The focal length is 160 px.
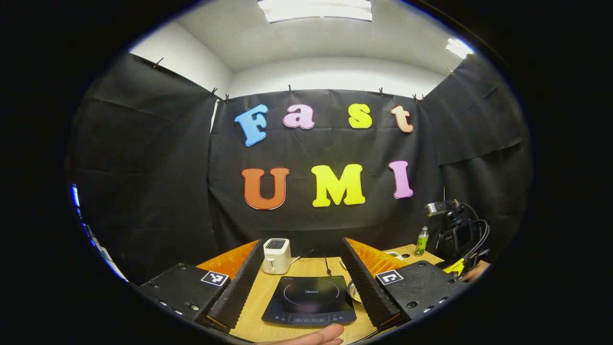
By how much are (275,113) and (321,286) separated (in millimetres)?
1244

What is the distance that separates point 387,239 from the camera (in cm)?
84.0

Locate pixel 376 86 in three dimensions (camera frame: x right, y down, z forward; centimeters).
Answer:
(76.4, -107.9, 126.9)

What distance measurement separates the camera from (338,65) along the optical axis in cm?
143.4

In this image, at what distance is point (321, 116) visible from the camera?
1.068 metres

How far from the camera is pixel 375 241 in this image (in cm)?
84.9

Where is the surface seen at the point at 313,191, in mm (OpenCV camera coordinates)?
(50, 120, 946)

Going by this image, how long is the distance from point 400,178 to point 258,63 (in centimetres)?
243.2

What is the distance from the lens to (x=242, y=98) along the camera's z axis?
1.105 m

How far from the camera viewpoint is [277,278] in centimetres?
53.6

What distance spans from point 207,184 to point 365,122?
48.74 inches

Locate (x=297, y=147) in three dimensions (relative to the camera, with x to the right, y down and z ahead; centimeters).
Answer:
(-5.6, -21.2, 101.9)

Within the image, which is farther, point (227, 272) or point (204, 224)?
point (204, 224)

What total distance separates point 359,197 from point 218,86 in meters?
2.124

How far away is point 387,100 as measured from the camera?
1056 millimetres

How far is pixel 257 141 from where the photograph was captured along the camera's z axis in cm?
102.4

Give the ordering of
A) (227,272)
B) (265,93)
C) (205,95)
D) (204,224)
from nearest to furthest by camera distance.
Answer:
(227,272) → (204,224) → (205,95) → (265,93)

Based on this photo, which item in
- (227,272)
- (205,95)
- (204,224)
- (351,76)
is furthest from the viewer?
(351,76)

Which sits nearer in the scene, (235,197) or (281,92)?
(235,197)

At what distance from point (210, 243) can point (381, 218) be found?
112.9cm

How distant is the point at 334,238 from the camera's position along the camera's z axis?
2.864ft

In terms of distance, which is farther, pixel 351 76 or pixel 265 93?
pixel 351 76

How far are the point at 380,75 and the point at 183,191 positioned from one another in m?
2.279
